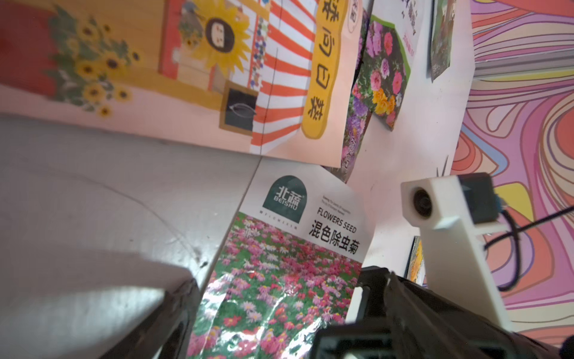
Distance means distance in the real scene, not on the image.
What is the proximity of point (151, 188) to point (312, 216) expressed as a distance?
9.6 cm

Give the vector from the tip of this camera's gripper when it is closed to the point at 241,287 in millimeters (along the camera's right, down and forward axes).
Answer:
(-27, 9, 19)

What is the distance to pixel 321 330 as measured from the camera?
0.353 ft

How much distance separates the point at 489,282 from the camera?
121 mm

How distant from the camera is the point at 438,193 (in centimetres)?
13.9

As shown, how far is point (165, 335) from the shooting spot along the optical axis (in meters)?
0.072

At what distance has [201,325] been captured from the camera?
10.3 cm

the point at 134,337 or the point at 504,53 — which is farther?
the point at 504,53

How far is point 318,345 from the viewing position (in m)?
0.105

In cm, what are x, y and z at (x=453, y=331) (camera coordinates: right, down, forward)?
(5.3, 4.6, 6.4)

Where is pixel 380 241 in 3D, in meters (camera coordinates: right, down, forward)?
(0.125, 0.082, 0.271)

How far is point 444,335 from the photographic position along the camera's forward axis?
62mm

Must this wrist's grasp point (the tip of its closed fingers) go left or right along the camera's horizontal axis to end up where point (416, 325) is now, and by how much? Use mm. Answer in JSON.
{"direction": "right", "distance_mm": 45}

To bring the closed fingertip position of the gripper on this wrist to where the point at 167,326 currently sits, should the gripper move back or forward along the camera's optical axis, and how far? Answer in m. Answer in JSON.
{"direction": "back", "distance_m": 0.022}

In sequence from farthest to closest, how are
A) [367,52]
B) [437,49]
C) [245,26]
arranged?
[437,49], [367,52], [245,26]

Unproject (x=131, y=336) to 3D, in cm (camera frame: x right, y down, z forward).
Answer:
(-4.9, 4.7, 6.3)

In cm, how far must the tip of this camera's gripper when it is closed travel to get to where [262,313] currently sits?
4.5

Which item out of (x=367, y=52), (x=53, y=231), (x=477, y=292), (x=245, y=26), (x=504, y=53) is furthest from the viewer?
(x=504, y=53)

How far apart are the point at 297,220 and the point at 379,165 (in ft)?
0.444

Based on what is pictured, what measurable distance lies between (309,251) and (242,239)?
52 millimetres

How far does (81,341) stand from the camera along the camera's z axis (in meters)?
0.071

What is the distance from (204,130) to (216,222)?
42 mm

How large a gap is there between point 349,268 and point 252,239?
3.42 inches

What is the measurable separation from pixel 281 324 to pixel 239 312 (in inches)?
1.38

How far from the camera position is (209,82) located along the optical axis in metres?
0.080

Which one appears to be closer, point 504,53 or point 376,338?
point 376,338

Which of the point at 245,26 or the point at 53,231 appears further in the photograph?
the point at 245,26
